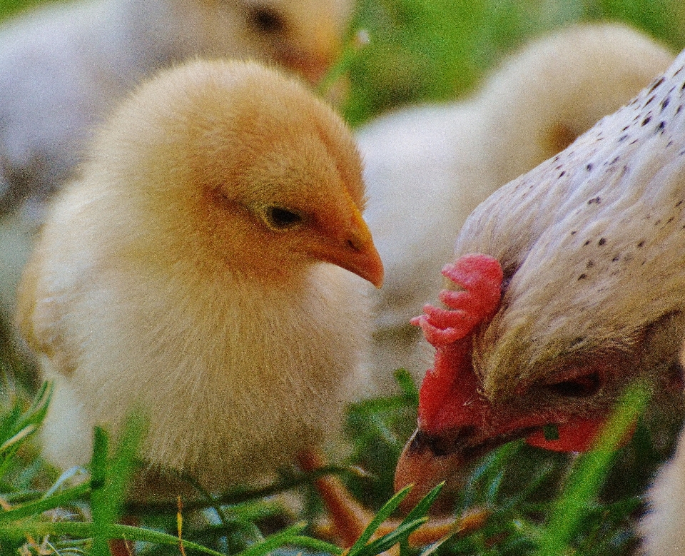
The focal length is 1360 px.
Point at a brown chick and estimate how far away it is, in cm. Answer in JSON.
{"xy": [204, 275], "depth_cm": 26.0}
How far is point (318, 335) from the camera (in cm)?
27.3
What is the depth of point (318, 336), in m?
0.27
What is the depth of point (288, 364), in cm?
26.9
